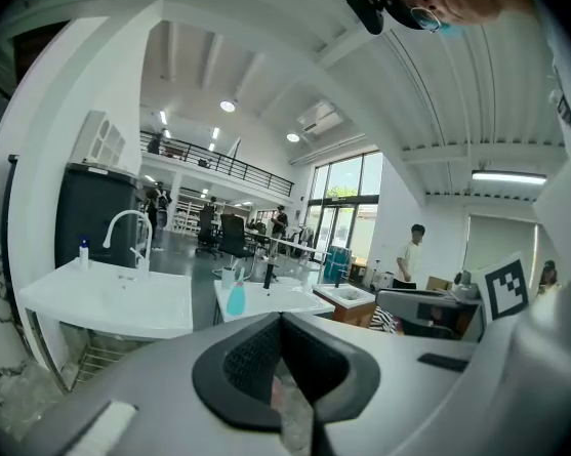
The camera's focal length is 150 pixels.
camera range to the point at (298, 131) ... 18.9 feet.
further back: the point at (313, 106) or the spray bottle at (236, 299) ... The point at (313, 106).
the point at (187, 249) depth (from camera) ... 9.9 feet.
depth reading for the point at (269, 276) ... 3.2 feet.
